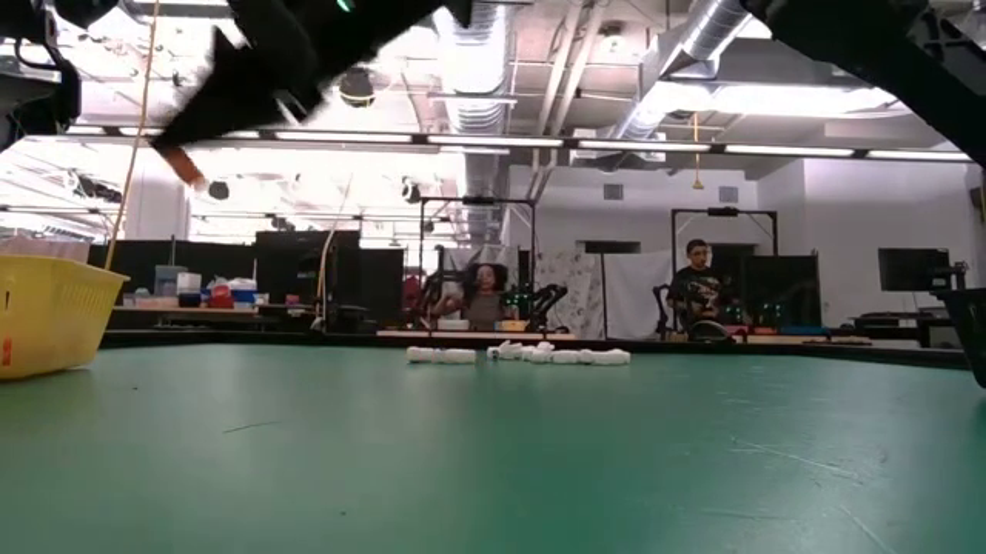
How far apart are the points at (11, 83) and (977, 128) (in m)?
0.888
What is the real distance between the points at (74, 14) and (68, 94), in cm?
17.6
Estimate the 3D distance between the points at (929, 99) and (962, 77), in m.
0.024
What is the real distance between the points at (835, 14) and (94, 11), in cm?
62.6
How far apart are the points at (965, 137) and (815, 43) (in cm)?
12.8
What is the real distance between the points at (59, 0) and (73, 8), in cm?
1.1
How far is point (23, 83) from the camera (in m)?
0.546
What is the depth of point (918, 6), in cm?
34.2
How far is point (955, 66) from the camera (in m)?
0.345
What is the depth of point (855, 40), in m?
0.365
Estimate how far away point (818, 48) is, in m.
0.386
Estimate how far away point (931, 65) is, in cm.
34.8
